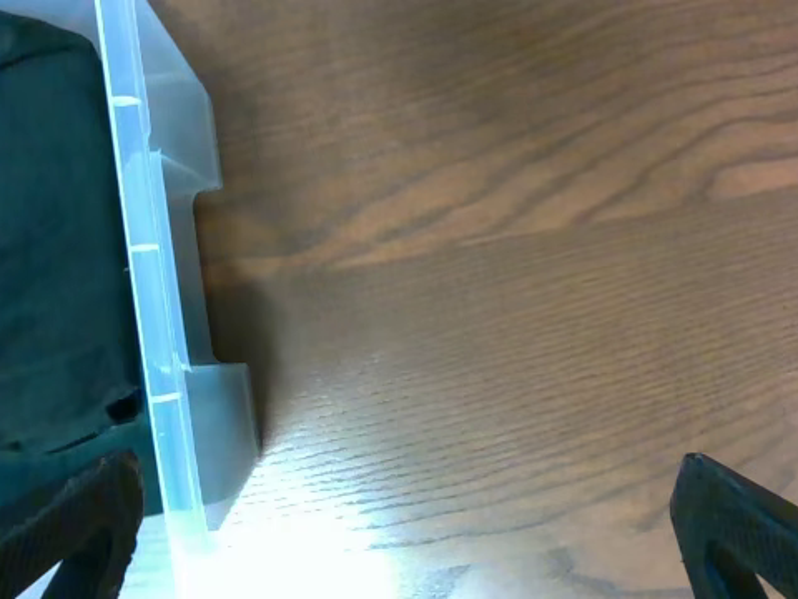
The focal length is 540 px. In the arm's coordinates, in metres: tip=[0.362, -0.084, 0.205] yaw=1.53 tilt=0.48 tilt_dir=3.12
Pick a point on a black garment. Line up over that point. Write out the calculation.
Black garment: at (9, 368)
Going straight down, the gripper lands at: (410, 378)
Offset right in the picture ≈ -0.177 m
Offset up in the picture ≈ 0.010 m
Picture right, in the arm's axes = (cos(yaw), sin(yaw)) = (cos(1.53), sin(1.53)) = (0.041, 0.999)
Picture up, in the arm's axes = (-sin(yaw), cos(yaw)) = (-0.999, 0.041)
Move = offset right × picture right + offset up × picture up = -0.177 × (0.041, 0.999) + 0.010 × (-0.999, 0.041) = (-0.017, -0.176) m
New position = tip + move = (0.362, -0.084) + (-0.017, -0.176) = (0.345, -0.260) m
Length of the move = √((-0.017)² + (-0.176)²) = 0.177 m
Lined up already (within 0.02 m)? 0.177 ≥ 0.02, so no
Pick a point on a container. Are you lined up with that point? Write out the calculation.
Container: at (147, 117)
Going straight down, the gripper lands at: (410, 378)
Offset right in the picture ≈ -0.093 m
Offset up in the picture ≈ 0.102 m
Picture right, in the arm's axes = (cos(yaw), sin(yaw)) = (cos(1.53), sin(1.53)) = (0.041, 0.999)
Picture up, in the arm's axes = (-sin(yaw), cos(yaw)) = (-0.999, 0.041)
Move = offset right × picture right + offset up × picture up = -0.093 × (0.041, 0.999) + 0.102 × (-0.999, 0.041) = (-0.106, -0.089) m
New position = tip + move = (0.362, -0.084) + (-0.106, -0.089) = (0.256, -0.173) m
Length of the move = √((-0.106)² + (-0.089)²) = 0.138 m
Lined up (within 0.02 m)? 0.138 ≥ 0.02, so no
